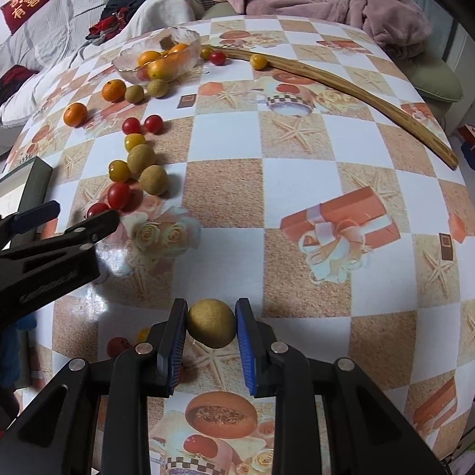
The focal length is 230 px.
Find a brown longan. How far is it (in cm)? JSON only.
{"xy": [211, 323], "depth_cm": 10.3}
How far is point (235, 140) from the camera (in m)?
0.188
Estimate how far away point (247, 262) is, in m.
0.158
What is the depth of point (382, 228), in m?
0.141
